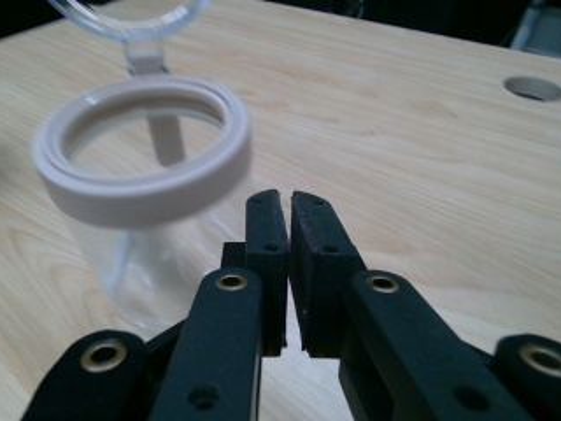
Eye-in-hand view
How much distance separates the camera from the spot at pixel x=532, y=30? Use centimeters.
134.6
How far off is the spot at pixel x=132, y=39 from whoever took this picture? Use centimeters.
16.0
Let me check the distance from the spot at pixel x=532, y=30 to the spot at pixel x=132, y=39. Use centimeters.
159.0
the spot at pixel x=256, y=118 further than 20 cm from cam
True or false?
True.
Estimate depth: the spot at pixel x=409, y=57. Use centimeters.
40.7
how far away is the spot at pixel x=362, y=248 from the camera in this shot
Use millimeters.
219
